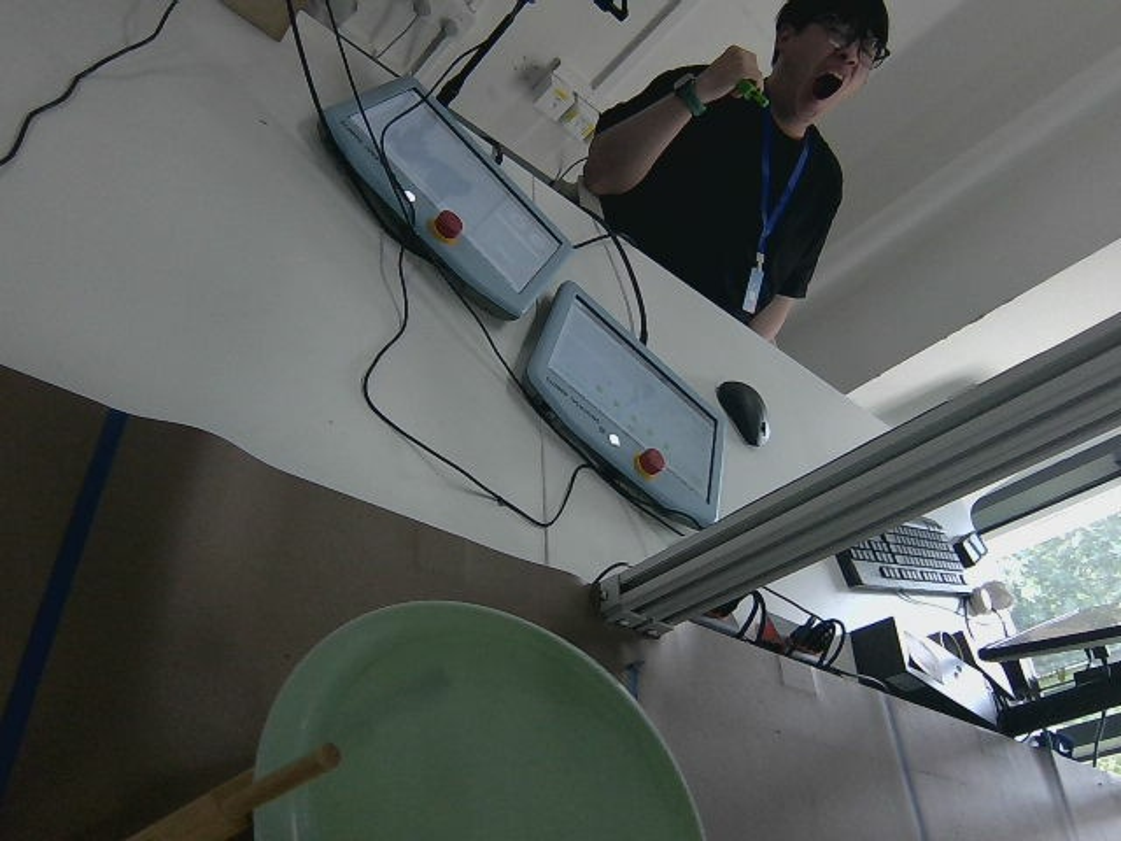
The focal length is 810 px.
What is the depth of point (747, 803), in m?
0.660
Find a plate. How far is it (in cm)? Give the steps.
Pixel: (480, 727)
Edges: (267, 721), (647, 721)
Apparent span = 647 - 267 = 380 px
True span ≈ 16.0 cm
Depth = focal length * true span / apparent span = 810 * 16.0 / 380 = 34.1 cm
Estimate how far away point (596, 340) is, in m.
1.012
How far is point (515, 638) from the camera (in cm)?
35.7
